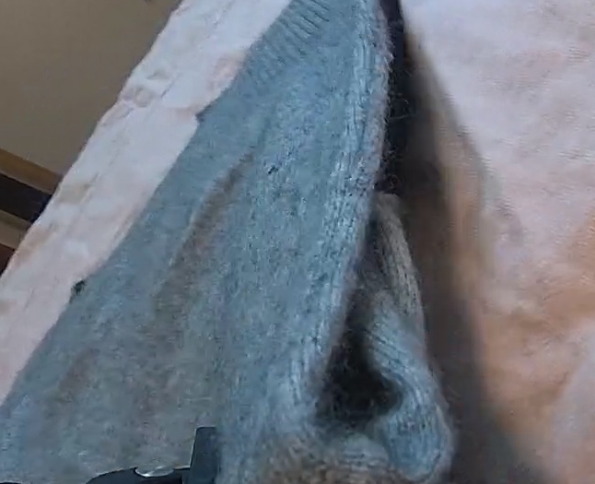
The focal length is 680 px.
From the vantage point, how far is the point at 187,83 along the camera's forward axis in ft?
1.426

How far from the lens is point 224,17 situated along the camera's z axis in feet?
1.409

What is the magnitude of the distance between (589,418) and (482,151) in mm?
78

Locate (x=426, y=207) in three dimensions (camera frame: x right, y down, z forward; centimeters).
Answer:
(3.5, -0.9, 18.2)

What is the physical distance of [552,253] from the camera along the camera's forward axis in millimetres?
140

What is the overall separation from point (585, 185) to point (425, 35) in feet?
0.313

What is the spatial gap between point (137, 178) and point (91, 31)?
0.934 m

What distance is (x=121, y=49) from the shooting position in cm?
127.9

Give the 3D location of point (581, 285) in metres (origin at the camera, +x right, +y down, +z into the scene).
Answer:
(0.058, 0.008, 0.130)

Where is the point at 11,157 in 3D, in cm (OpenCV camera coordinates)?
(-54.1, -16.7, 122.5)

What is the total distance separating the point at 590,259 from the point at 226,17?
35.0 centimetres

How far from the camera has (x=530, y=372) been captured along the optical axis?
0.436 feet

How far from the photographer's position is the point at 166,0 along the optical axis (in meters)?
1.243

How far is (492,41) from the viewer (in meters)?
0.183

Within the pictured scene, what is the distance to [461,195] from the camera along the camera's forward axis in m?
0.171

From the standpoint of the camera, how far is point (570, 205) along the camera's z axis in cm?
14.0

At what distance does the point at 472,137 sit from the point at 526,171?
26 millimetres
